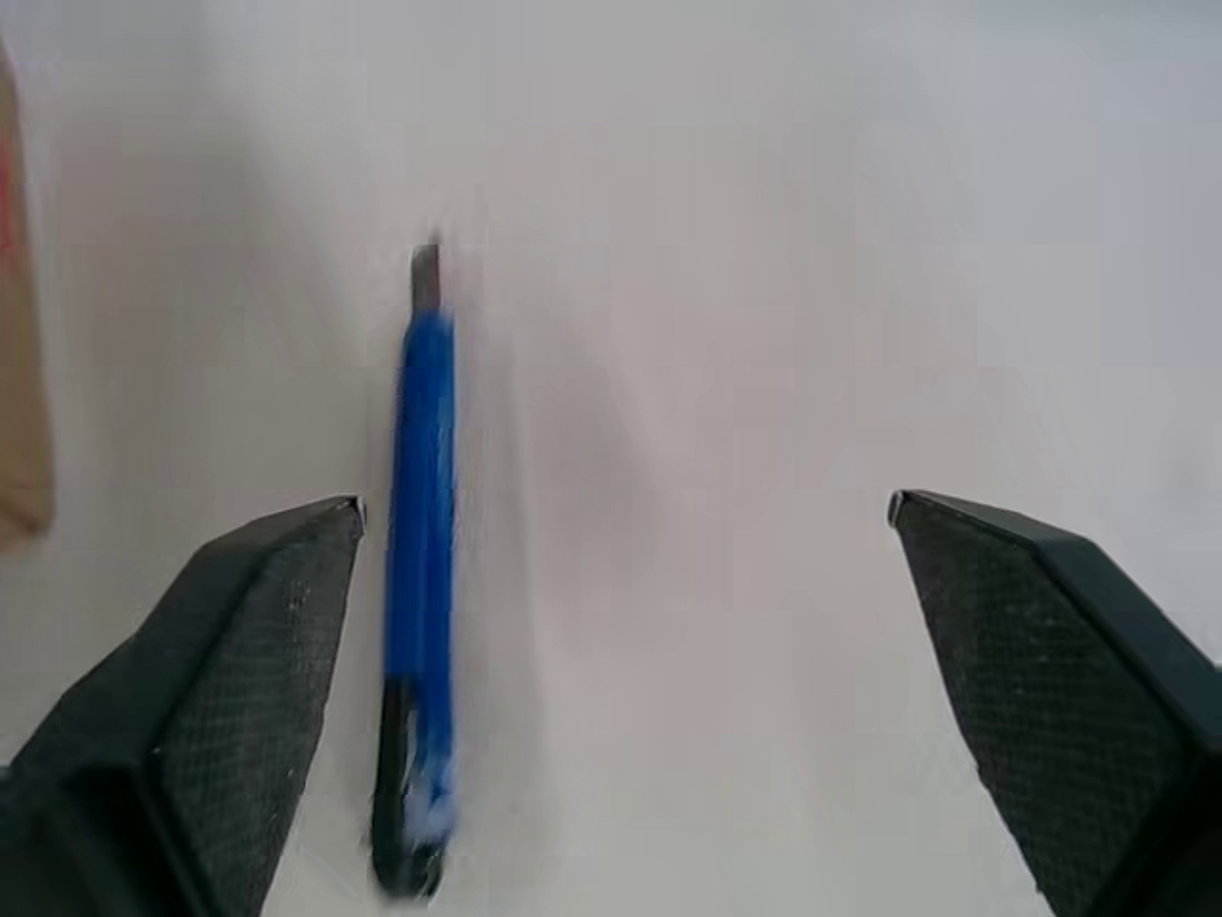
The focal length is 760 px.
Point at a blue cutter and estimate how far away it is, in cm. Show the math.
Pixel: (422, 575)
Endpoints: (386, 570), (453, 570)
Size in the image = 453 − 386 = 67 px
Physical size ≈ 1.4 cm
Depth = focal length × physical size ÷ size in the image = 760 × 1.4 ÷ 67 = 15.9 cm
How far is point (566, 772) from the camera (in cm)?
15.3
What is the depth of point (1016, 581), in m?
0.075
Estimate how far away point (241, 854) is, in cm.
6.5
